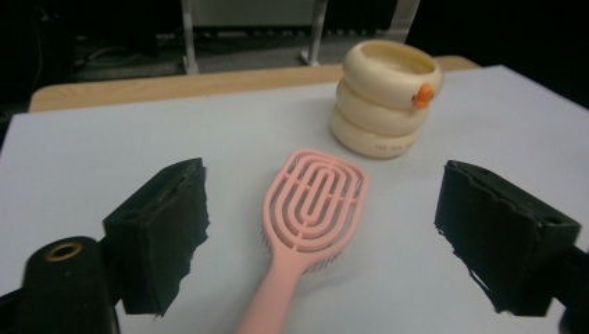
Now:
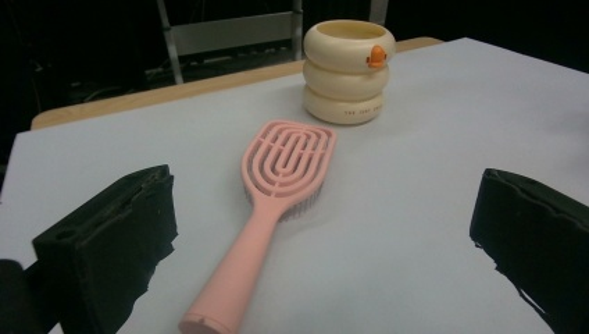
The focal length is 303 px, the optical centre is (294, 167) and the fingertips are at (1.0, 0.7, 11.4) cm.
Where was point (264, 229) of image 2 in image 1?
[284, 293]
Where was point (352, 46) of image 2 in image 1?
[397, 79]
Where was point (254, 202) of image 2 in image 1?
[274, 252]
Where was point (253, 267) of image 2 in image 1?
out of view
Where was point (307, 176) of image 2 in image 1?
[334, 230]
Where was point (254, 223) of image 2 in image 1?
[273, 284]
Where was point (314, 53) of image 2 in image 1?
[354, 78]
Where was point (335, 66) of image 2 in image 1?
[375, 97]
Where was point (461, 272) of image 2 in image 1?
out of view
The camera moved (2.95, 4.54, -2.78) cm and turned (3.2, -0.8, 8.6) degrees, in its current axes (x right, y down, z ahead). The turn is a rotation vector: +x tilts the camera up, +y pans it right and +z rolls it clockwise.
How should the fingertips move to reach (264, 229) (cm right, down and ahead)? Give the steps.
Same point in image 1: (284, 293)
Lens distortion: small
With the camera's turn undone = (284, 293) rotated by (-3.2, 0.8, -8.6) degrees = (309, 313)
Disparity in y = 313 − 229 = 84 px
Pixels from centre = 313 − 167 = 146 px
Depth = (focal length × move down − pixels from centre × move ahead) / disparity = (303 × 4.54 − 146 × (-2.78)) / 84 = (1375.62 − (-405.88)) / 84 = 1781.5 / 84 = 21.2 cm
Right of the camera = (x − centre x) × depth / focal length = (264 − 294) × 21.2 / 303 = -2.1 cm
Down from the camera = (y − centre y) × depth / focal length = (229 − 167) × 21.2 / 303 = 4.3 cm
Offset = (right, down, depth) − fingertips = (-2.1, 4.3, 21.2) − (1.0, 0.7, 11.4) = (-3.1, 3.6, 9.8) cm
Would closing now pinch that exact spot? no
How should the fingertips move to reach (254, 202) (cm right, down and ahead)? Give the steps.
Same point in image 1: (274, 252)
Lens distortion: small
With the camera's turn undone = (274, 252) rotated by (-3.2, 0.8, -8.6) degrees = (292, 272)
Disparity in y = 272 − 202 = 70 px
Pixels from centre = 272 − 167 = 105 px
Depth = (focal length × move down − pixels from centre × move ahead) / disparity = (303 × 4.54 − 105 × (-2.78)) / 70 = (1375.62 − (-291.9)) / 70 = 1667.52 / 70 = 23.8 cm
Right of the camera = (x − centre x) × depth / focal length = (254 − 294) × 23.8 / 303 = -3.1 cm
Down from the camera = (y − centre y) × depth / focal length = (202 − 167) × 23.8 / 303 = 2.7 cm
Offset = (right, down, depth) − fingertips = (-3.1, 2.7, 23.8) − (1.0, 0.7, 11.4) = (-4.1, 2.0, 12.4) cm
Would closing now pinch that exact spot? no
